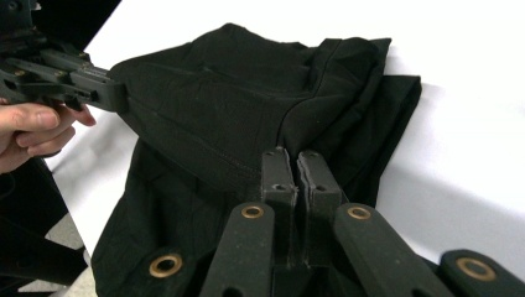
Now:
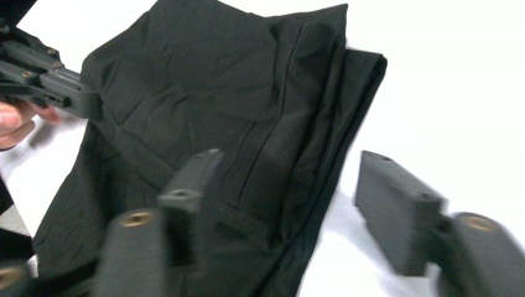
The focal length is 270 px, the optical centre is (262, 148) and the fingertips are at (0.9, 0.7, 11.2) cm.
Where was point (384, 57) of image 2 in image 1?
[420, 82]
